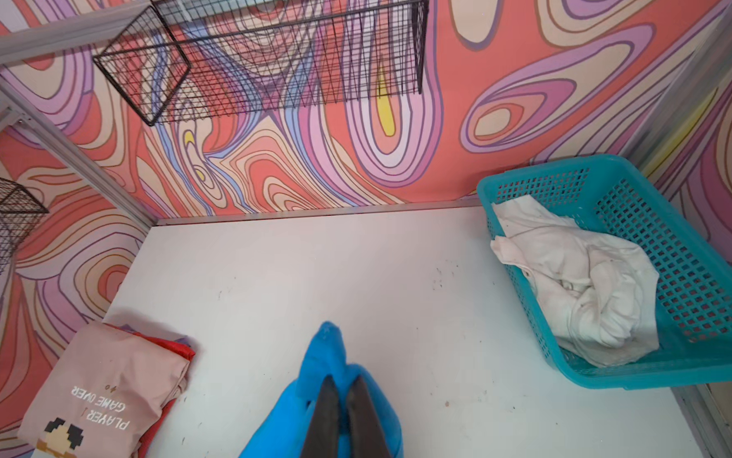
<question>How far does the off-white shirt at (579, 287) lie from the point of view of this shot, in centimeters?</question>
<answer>It's 50.9 cm away.</answer>
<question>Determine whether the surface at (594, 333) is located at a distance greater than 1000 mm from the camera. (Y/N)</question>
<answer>N.</answer>
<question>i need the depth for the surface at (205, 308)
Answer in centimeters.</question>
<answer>Roughly 60.4 cm from the viewpoint.</answer>
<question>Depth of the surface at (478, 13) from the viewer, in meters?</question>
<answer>About 0.426 m.</answer>
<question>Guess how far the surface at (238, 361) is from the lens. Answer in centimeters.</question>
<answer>Depth: 53.1 cm.</answer>
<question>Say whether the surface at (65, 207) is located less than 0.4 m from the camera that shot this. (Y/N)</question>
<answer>N.</answer>
